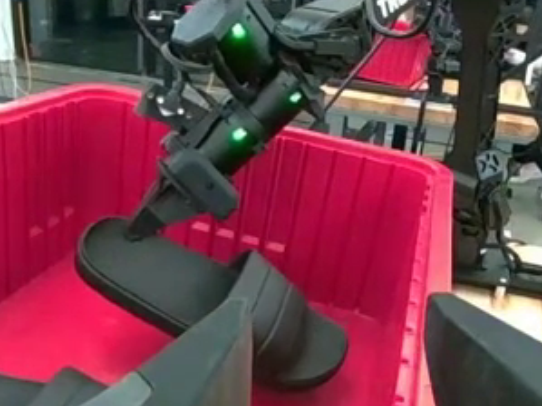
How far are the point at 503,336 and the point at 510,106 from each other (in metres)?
2.215

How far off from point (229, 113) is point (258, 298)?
6.55 inches

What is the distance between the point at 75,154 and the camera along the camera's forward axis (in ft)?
2.332

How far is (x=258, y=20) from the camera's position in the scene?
51.1 cm

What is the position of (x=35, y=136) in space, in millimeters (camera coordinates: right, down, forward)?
(-249, -70, 631)

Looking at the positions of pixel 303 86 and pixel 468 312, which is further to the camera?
pixel 303 86

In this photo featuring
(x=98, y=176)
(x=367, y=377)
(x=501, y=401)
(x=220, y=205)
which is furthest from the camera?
(x=98, y=176)

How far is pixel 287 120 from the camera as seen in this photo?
543 mm

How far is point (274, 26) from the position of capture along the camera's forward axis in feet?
1.716

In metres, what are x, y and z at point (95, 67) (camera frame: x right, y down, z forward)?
(-1.691, -1.301, 5.755)

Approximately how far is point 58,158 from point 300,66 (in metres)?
0.313

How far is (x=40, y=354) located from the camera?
56.5 centimetres

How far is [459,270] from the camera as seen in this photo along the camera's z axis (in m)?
0.817

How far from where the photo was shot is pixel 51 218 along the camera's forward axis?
2.269 feet

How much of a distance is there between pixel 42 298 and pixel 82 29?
217.47 inches

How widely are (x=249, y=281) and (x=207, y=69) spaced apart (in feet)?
0.611

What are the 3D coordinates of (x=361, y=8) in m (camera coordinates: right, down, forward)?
(0.086, -0.183, 0.554)

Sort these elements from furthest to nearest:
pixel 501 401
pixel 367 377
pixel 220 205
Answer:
pixel 367 377 → pixel 220 205 → pixel 501 401

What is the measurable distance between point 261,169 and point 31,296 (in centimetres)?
29.3

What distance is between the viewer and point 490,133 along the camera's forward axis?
0.735 metres

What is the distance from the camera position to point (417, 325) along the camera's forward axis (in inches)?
13.07

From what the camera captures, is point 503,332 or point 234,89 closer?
point 503,332

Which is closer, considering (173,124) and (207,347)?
(207,347)
